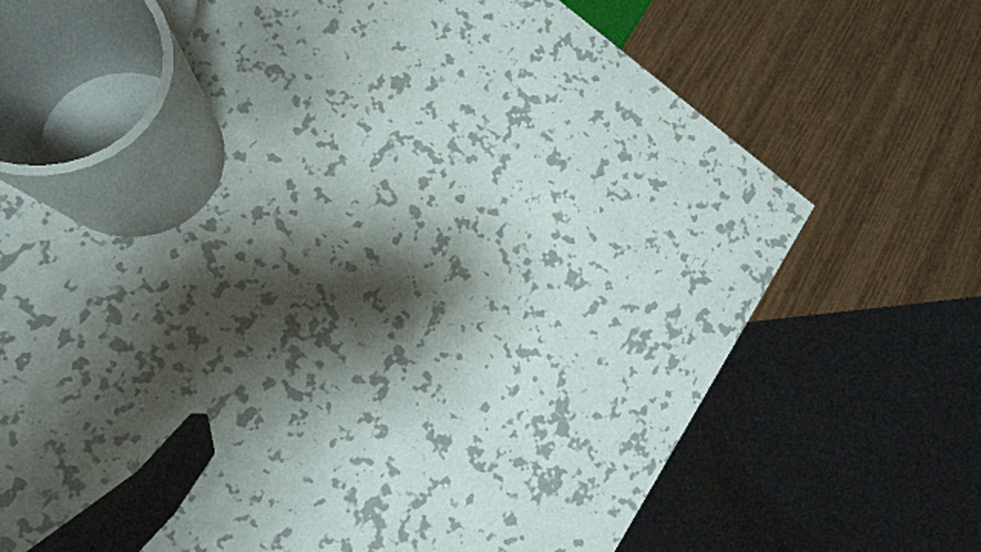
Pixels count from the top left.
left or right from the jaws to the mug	Left.
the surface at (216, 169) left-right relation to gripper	Left.
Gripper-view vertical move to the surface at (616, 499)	Down.
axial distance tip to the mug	16 cm.
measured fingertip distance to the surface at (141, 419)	19 cm.
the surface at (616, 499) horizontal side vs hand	Right.
